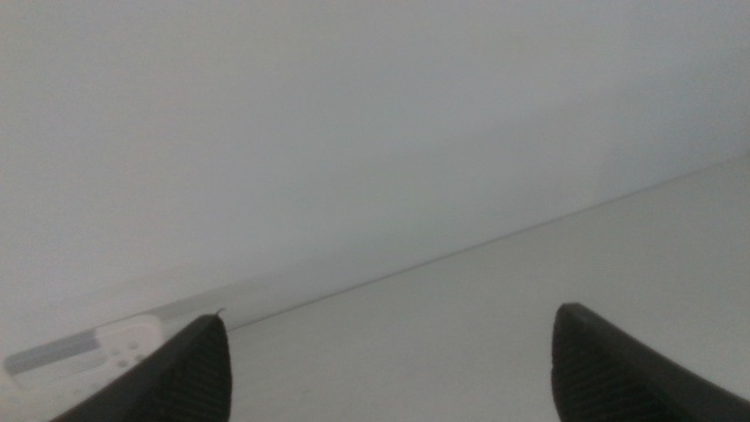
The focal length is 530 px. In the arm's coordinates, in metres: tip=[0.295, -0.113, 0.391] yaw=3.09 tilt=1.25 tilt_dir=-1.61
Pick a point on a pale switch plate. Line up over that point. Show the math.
Pale switch plate: at (89, 349)
Going straight down, the gripper lands: below the picture
Gap right in the picture ≈ -0.264 m
Gap up in the picture ≈ 0.212 m
Picture right, in the arm's axes = (cos(yaw), sin(yaw)) = (cos(3.09), sin(3.09)) = (-0.999, 0.052)
Picture up, in the arm's axes = (-sin(yaw), cos(yaw)) = (-0.052, -0.999)
Move = gap right × picture right + gap up × picture up = -0.264 × (-0.999, 0.052) + 0.212 × (-0.052, -0.999) = (0.253, -0.226) m
Target = tip + move = (0.295, -0.113) + (0.253, -0.226) = (0.548, -0.339) m
Length of the move = √(0.253² + (-0.226)²) = 0.339 m
Lined up already (within 0.02 m)? 0.339 ≥ 0.02, so no
